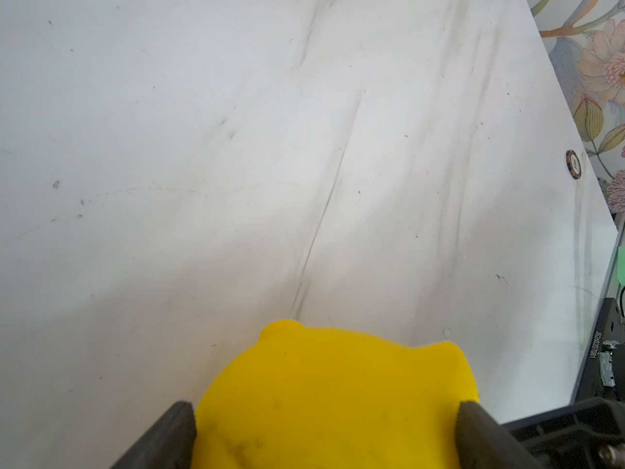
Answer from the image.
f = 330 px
Between pixel x=572, y=81 and pixel x=382, y=4, the more distant from the lens is pixel x=572, y=81.
Of pixel x=12, y=428 and pixel x=280, y=103, the more distant from the viewpoint is pixel x=280, y=103.
Looking through the camera, pixel x=322, y=123 is about 214 millimetres away.
The vector from pixel x=572, y=81 to pixel x=280, y=103 has a length of 567 millimetres.
Of pixel x=6, y=253 and pixel x=503, y=192, the one with the larger depth is pixel x=503, y=192.
As the crow flies, pixel x=382, y=4 to pixel x=322, y=123 is 136 millimetres.
The real-world distance between pixel x=6, y=253 and pixel x=503, y=192 is approximately 372 millimetres.
